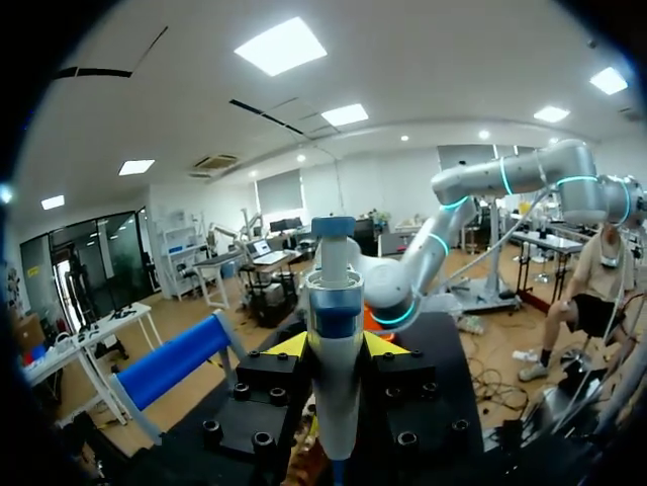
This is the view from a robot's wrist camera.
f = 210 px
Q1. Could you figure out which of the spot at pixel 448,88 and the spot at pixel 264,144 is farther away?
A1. the spot at pixel 264,144

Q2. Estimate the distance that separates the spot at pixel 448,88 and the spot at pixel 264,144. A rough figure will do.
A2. 3.2 meters

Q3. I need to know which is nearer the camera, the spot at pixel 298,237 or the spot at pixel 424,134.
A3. the spot at pixel 424,134

